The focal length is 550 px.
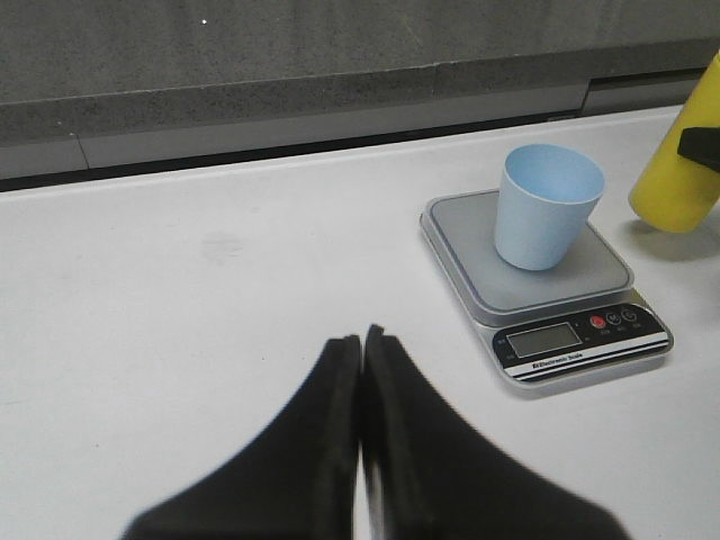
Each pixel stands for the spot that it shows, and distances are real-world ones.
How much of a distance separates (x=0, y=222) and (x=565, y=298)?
0.520 metres

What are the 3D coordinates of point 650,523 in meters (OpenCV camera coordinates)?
(0.182, 0.175, 0.348)

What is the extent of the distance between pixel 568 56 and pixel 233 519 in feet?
2.223

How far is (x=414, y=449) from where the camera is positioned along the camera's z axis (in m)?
0.074

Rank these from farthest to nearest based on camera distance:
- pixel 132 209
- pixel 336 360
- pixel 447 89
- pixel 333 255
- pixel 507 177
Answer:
pixel 447 89, pixel 132 209, pixel 333 255, pixel 507 177, pixel 336 360

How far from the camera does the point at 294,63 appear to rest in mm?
584

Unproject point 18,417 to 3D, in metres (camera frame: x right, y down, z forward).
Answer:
(-0.239, 0.120, 0.387)

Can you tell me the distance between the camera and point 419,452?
7.3cm

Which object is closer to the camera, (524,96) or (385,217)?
(385,217)

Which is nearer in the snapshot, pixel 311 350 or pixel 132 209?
pixel 311 350

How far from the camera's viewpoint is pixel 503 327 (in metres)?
0.434

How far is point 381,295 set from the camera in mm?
482

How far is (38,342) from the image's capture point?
43.5 centimetres

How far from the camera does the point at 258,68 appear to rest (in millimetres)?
575

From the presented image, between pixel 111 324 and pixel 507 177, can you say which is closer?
pixel 507 177

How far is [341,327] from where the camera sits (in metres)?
0.454

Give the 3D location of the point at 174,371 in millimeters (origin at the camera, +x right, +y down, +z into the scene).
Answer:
(-141, 96, 419)

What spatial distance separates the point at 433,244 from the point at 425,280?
0.109 feet

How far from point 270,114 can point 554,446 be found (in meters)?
0.409

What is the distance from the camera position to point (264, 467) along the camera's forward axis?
0.069m

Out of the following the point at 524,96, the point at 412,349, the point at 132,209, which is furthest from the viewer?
the point at 524,96

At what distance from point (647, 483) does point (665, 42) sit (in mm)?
526

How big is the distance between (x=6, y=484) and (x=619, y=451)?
0.405 metres
